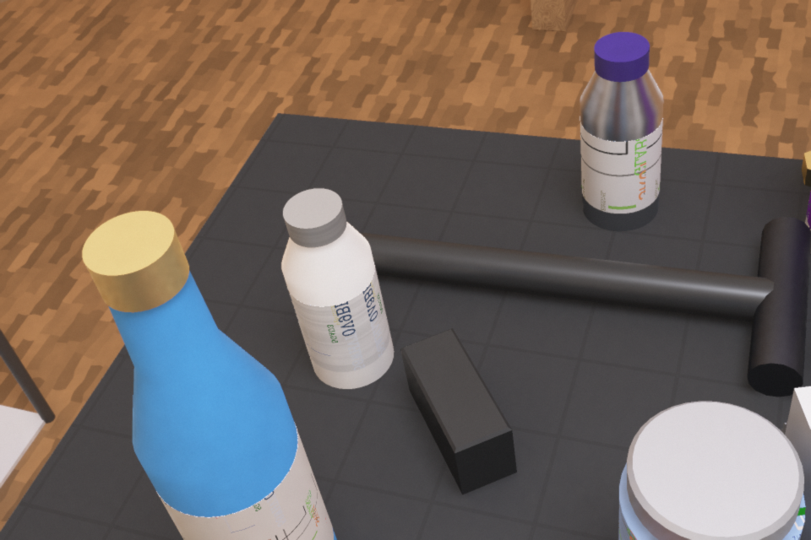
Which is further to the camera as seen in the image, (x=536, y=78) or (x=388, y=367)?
(x=536, y=78)

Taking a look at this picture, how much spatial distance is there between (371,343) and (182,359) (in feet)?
0.701

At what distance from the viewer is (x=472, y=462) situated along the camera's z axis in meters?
0.492

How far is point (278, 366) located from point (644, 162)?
0.244m

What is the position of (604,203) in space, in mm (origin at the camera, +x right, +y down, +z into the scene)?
(121, -40, 614)

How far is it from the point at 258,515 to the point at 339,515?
0.411 ft

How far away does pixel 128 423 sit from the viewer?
573mm

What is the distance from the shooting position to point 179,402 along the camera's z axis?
1.158 ft

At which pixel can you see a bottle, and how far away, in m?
(335, 292), 0.514 m

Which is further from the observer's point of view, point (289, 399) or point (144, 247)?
point (289, 399)

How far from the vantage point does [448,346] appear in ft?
1.731

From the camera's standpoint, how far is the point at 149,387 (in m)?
0.354

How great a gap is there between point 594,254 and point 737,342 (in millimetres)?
104

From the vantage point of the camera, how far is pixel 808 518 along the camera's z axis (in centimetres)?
38.6

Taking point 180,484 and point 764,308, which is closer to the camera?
point 180,484

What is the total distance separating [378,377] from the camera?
56.9cm

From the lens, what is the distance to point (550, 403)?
21.29 inches

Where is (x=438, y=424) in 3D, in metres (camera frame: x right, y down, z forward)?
(0.016, 0.076, 0.498)
